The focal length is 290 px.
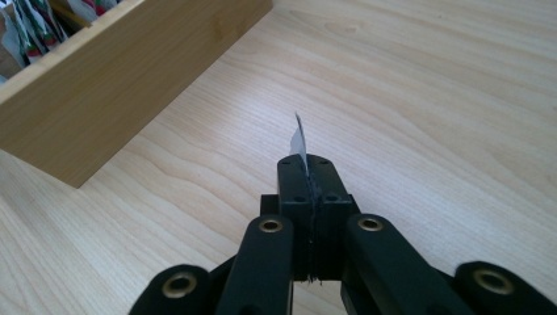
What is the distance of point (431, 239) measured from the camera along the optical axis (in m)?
0.160

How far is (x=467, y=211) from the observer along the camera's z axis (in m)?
0.165

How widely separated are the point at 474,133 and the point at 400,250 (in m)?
0.168

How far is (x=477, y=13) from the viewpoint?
0.241 m

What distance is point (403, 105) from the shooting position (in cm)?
20.5

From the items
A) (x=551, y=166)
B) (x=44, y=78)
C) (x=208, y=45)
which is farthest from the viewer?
(x=208, y=45)

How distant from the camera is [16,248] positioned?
18.3 cm

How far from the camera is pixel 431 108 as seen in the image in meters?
0.201

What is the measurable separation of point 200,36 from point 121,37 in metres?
0.063

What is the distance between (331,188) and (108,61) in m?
0.161

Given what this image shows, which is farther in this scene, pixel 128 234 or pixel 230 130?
pixel 230 130

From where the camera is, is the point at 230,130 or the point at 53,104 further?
the point at 230,130

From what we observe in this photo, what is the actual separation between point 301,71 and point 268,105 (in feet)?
0.137

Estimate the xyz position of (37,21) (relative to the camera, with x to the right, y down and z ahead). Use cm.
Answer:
(-12.7, -7.1, 14.9)

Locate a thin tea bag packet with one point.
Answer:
(298,139)

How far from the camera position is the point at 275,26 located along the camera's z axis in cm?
25.9

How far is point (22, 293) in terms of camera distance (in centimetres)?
16.9

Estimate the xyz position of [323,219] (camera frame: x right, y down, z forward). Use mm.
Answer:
(13, 17, 80)
